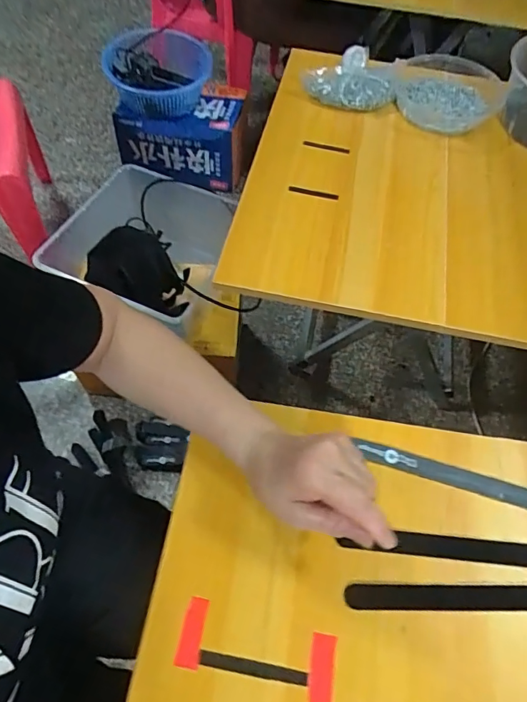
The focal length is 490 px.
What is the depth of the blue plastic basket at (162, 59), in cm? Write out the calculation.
Edge pixels: (101, 68), (212, 68)
Real size ≈ 29.8 cm
Size in pixels = 212 - 101 = 111 px
Depth = focal length · real size / size in pixels = 490 · 29.8 / 111 = 131.5 cm
